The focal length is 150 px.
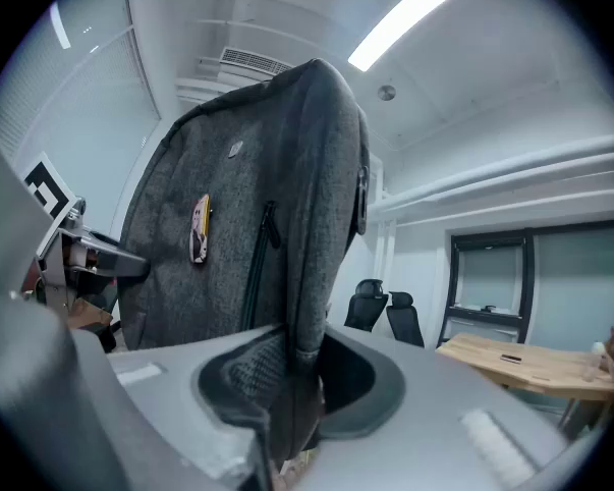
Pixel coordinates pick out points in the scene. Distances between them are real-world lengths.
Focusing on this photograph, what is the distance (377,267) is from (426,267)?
646mm

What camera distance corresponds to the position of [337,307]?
208.7 centimetres

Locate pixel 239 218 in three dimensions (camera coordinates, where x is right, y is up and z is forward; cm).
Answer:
(-6.1, 2.5, 13.2)

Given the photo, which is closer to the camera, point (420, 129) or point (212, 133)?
point (212, 133)

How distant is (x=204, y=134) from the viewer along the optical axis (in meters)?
0.166

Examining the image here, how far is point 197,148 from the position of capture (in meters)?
0.164

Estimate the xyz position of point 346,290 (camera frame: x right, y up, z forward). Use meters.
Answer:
(0.584, -0.666, 2.175)

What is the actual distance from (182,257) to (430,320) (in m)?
2.151

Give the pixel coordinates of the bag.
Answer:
(253,212)

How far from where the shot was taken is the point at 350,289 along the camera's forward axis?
220.7 centimetres

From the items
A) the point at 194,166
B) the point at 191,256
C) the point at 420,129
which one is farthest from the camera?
the point at 420,129

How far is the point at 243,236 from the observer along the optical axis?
0.420 feet

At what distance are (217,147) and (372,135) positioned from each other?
2.464 meters

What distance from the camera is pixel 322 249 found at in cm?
8.7

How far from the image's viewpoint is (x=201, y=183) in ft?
0.511

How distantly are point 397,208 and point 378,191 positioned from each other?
359 millimetres

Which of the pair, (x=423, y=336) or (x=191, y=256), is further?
(x=423, y=336)

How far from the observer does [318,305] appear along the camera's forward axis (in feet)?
0.280
